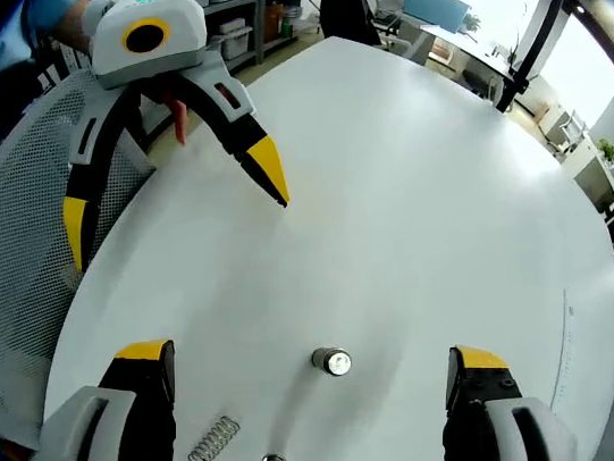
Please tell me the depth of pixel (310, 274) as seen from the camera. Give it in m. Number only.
0.187
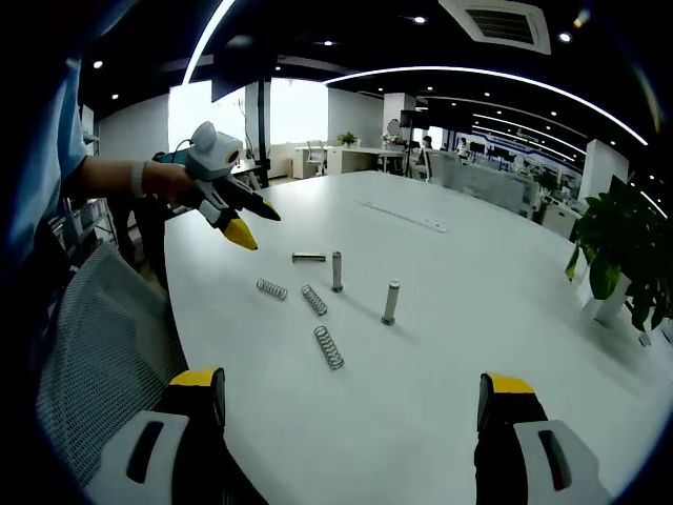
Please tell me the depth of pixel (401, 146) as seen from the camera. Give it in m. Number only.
3.747
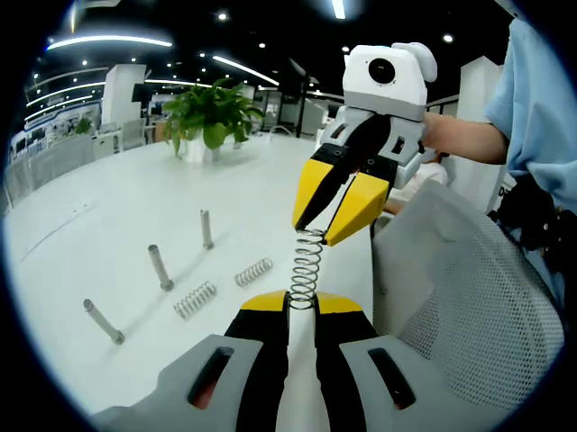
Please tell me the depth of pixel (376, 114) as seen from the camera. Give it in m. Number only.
0.146
